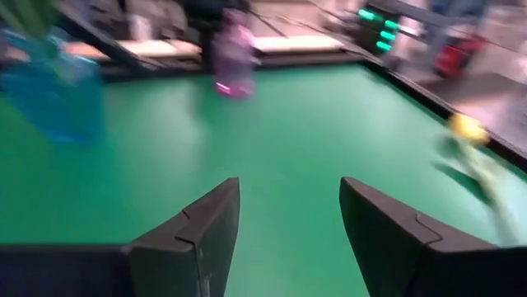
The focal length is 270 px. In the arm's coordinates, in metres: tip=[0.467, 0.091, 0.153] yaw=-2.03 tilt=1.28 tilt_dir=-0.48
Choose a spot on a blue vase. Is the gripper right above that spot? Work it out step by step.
Blue vase: at (52, 85)
Spot straight below the gripper: below the image
Error right in the image ≈ -0.226 m
Error up in the image ≈ 0.180 m
Image right, in the arm's axes = (cos(yaw), sin(yaw)) = (cos(-2.03), sin(-2.03)) = (-0.443, -0.896)
Image up, in the arm's axes = (-sin(yaw), cos(yaw)) = (0.896, -0.443)
Move = error right × image right + error up × image up = -0.226 × (-0.443, -0.896) + 0.180 × (0.896, -0.443) = (0.261, 0.123) m
Target = tip + move = (0.467, 0.091) + (0.261, 0.123) = (0.728, 0.214) m
Distance to move = √(0.261² + 0.123²) = 0.289 m
Lined up (within 0.02 m)? 0.289 ≥ 0.02, so no
